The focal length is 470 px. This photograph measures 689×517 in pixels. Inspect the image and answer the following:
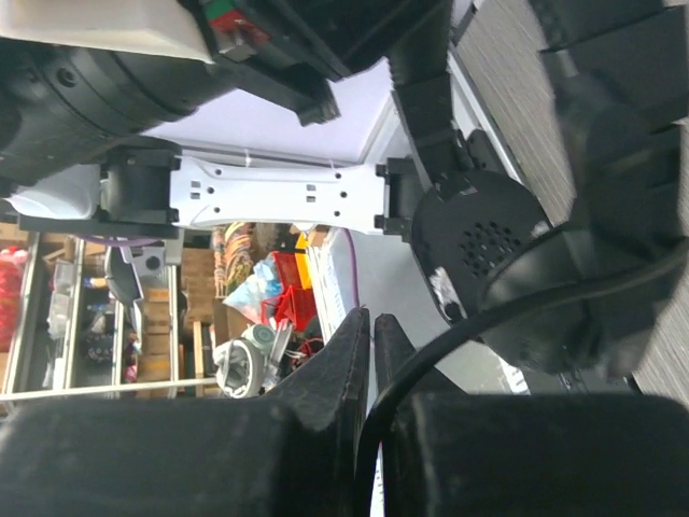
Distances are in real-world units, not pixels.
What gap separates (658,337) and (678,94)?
0.997 ft

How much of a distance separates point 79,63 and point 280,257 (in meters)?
3.24

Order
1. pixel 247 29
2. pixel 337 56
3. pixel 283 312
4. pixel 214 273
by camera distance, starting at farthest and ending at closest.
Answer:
pixel 214 273 → pixel 283 312 → pixel 337 56 → pixel 247 29

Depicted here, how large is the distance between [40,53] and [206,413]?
16.1 centimetres

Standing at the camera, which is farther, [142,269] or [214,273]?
[214,273]

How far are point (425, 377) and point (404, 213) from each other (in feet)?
1.12

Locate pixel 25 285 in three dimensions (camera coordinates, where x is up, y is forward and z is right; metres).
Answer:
(-0.202, 3.546, -2.316)

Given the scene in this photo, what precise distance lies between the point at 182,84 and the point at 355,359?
114mm

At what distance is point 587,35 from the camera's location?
9.6 cm

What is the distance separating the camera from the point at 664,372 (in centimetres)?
33.0

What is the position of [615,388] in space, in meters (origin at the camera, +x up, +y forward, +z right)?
(-0.107, 0.366, 0.224)

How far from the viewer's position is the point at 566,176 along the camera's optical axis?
0.42m

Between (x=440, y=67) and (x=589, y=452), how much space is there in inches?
8.99

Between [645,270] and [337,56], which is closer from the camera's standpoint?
[645,270]

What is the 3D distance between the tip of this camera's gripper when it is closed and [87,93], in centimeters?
11.8

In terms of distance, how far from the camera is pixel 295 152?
0.79 metres

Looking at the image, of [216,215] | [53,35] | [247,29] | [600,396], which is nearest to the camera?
[600,396]

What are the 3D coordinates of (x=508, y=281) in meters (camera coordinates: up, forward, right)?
(-0.007, 0.144, 0.052)

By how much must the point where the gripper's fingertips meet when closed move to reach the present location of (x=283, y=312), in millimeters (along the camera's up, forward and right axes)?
(-357, 3111, -421)

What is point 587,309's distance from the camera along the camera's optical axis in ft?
0.43

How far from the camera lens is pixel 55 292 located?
364.3 centimetres

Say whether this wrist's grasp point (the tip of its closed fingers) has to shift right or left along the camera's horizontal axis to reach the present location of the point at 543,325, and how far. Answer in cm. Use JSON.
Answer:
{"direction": "right", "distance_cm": 5.4}

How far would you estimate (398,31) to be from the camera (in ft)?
0.61

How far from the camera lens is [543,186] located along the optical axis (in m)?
0.45

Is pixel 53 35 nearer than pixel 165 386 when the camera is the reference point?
Yes

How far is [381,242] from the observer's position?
0.76 meters

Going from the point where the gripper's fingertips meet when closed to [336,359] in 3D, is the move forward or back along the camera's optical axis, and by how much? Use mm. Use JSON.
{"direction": "back", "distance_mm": 49}
